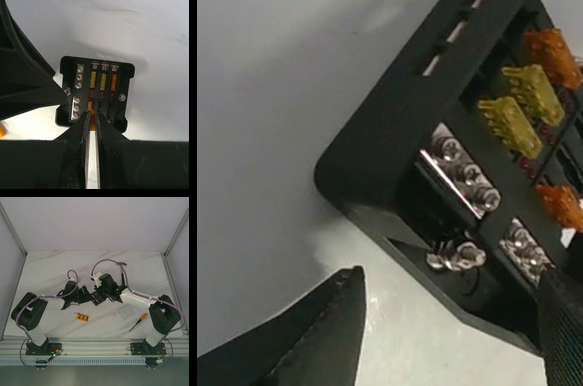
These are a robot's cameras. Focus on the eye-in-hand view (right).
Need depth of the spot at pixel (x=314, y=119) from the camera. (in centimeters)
14.8 cm
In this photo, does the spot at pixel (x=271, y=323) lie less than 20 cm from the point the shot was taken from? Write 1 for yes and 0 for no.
1
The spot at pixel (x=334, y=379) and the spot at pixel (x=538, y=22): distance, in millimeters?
102 mm
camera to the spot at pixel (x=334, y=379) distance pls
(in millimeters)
113 mm
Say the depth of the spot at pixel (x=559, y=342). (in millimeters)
111 mm
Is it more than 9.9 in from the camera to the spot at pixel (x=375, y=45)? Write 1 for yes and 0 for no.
0
